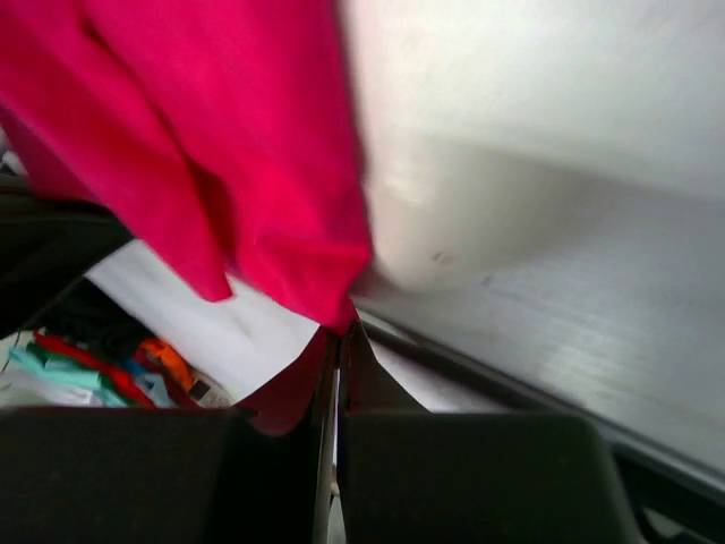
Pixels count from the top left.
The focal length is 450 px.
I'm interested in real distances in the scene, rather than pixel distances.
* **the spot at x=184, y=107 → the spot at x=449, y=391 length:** 12.6 cm
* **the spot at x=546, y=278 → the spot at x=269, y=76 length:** 7.2 cm
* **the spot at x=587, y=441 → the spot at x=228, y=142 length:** 10.9 cm
